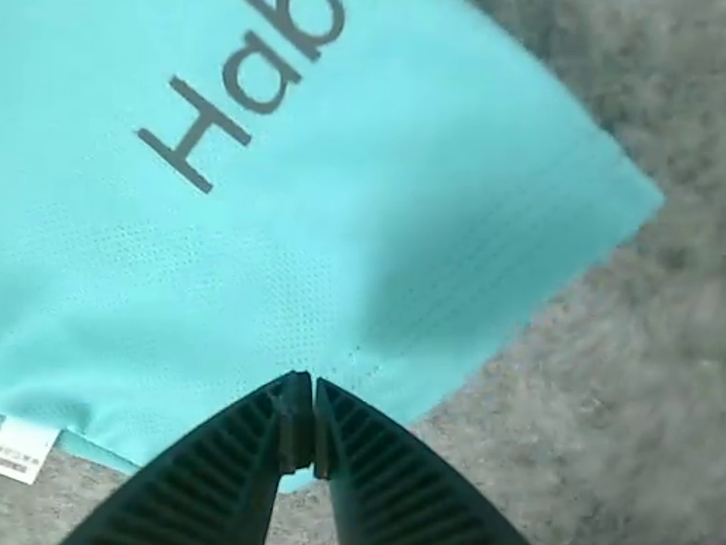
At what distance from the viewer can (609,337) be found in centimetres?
17.0

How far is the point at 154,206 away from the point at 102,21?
1.52 inches

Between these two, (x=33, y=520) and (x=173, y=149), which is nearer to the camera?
(x=173, y=149)

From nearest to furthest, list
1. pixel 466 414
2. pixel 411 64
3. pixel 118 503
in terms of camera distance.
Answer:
pixel 118 503, pixel 411 64, pixel 466 414

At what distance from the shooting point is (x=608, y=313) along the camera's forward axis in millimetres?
167

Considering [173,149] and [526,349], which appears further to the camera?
[526,349]

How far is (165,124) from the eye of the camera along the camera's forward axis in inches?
5.41

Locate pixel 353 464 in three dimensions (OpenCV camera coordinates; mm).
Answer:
(-1, 31, 103)

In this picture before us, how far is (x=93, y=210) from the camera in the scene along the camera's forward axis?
0.14m

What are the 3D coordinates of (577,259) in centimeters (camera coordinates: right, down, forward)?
(4.7, -0.3, 14.0)

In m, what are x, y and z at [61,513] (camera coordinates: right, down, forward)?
(-0.102, 0.081, 0.212)

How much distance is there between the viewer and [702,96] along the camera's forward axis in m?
0.14

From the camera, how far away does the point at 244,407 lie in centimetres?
11.6

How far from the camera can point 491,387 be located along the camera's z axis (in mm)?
180

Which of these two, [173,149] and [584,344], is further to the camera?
[584,344]

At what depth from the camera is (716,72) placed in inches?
5.37

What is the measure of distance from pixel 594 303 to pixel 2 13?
0.496 feet

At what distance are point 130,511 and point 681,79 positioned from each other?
134 mm

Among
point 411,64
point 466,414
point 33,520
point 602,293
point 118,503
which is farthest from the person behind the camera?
point 33,520

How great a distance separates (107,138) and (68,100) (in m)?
0.01

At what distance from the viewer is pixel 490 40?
12.7 cm

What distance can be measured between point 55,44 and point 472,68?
0.282 feet

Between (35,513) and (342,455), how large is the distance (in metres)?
0.16
